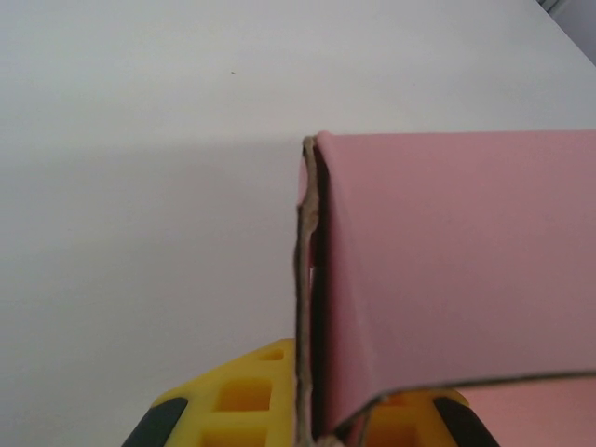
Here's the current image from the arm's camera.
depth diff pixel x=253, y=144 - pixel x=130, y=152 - 34 millimeters
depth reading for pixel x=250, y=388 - 72 millimeters
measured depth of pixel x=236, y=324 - 186 millimeters
